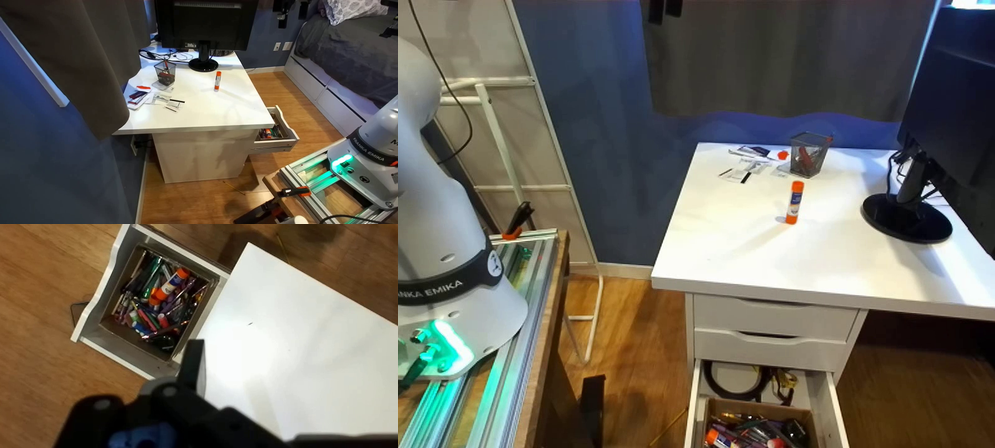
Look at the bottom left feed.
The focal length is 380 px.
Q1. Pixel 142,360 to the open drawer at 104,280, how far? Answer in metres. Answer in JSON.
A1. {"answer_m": 0.22}

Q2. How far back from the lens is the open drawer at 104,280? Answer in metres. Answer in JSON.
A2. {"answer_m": 0.92}

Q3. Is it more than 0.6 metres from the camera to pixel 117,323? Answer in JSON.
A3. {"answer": true}

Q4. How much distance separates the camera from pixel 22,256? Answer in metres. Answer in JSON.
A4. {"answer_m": 1.49}

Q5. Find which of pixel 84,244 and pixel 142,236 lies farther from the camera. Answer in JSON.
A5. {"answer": "pixel 84,244"}

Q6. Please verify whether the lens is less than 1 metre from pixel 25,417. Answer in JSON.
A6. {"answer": false}

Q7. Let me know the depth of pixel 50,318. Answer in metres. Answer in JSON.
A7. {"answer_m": 1.51}

